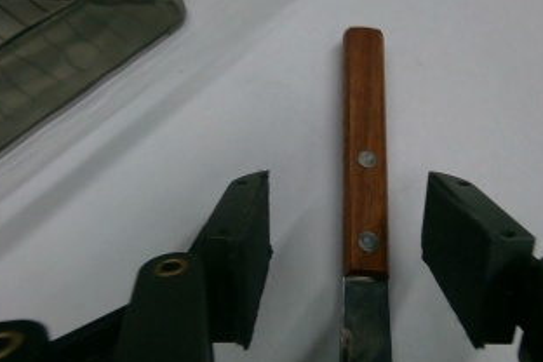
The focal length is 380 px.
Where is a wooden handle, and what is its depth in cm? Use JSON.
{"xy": [364, 152], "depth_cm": 12.4}
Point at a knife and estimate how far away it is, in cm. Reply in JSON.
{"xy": [364, 329], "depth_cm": 10.1}
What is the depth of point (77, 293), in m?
0.111
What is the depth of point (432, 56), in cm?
16.0
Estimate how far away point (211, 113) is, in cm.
14.3
